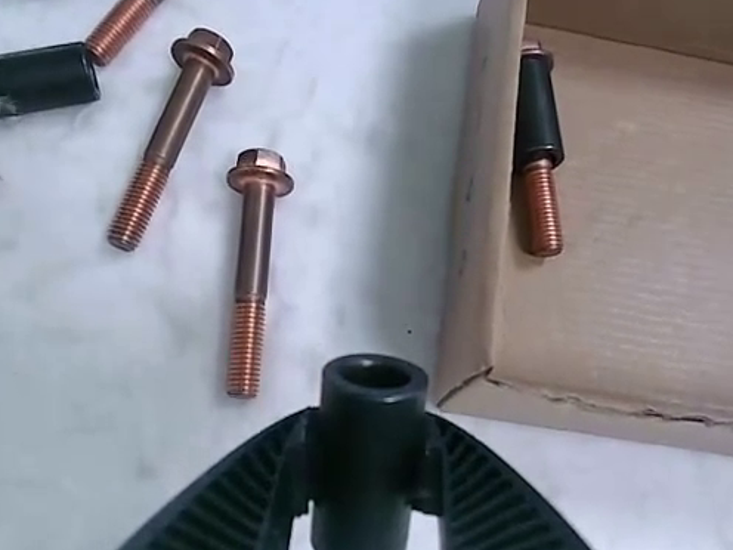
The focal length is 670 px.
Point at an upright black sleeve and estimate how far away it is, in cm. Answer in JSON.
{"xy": [368, 476], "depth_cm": 11.7}
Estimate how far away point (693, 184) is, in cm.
23.4
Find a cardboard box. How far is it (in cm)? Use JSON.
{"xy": [475, 195], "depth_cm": 19.0}
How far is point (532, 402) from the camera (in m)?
0.168
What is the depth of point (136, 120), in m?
0.216
